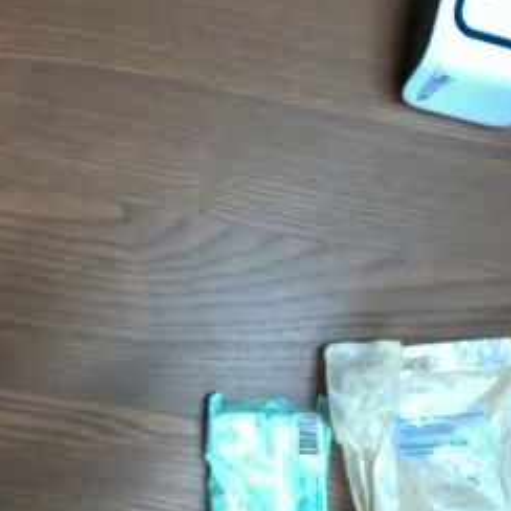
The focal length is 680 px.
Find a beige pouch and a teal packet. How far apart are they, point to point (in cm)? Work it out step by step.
Beige pouch: pixel (432, 403), depth ~ 42.4 cm
Teal packet: pixel (271, 436), depth ~ 40.3 cm
Offset in the image plane ~ 10.2 cm
Depth offset = 42.4 - 40.3 = 2.1 cm
Straight-line distance = sqrt(offset in the image plane**2 + depth offset**2) = sqrt(10.2**2 + 2.1**2) = 10.4 cm
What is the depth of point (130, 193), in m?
0.43
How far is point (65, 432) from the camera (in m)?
0.41
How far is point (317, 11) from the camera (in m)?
0.47
